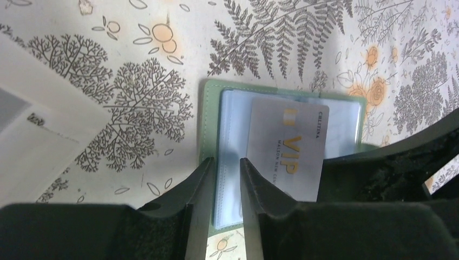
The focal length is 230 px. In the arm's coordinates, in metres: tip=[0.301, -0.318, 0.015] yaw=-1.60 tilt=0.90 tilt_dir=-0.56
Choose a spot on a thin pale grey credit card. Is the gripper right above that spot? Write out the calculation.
Thin pale grey credit card: pixel (287, 135)
Going straight down, the gripper lands at: (222, 159)
Error right in the image ≈ 0.046 m
Error up in the image ≈ 0.014 m
Image right, in the arm's axes = (cos(yaw), sin(yaw)) = (cos(-1.60), sin(-1.60)) = (-0.029, -1.000)
Image up, in the arm's axes = (-sin(yaw), cos(yaw)) = (1.000, -0.029)
Move = error right * image right + error up * image up = 0.046 * (-0.029, -1.000) + 0.014 * (1.000, -0.029) = (0.013, -0.046) m
New position = tip + move = (0.301, -0.318) + (0.013, -0.046) = (0.314, -0.364) m
Distance to move = sqrt(0.013^2 + (-0.046)^2) = 0.048 m
Lined up (within 0.02 m)? 0.048 >= 0.02, so no
